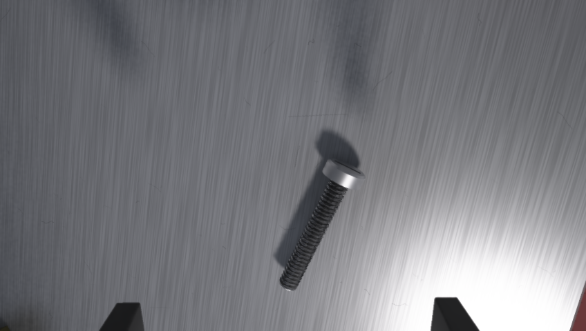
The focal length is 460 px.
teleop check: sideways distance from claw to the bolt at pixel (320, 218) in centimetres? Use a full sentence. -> The lateral offset of the bolt at pixel (320, 218) from the gripper fingertips is 1.6 centimeters to the right.
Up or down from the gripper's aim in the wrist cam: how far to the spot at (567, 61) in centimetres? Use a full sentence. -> Seen from the wrist camera, the spot at (567, 61) sits off the gripper axis vertically, at 6.5 centimeters up.
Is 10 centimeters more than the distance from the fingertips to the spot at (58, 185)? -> no
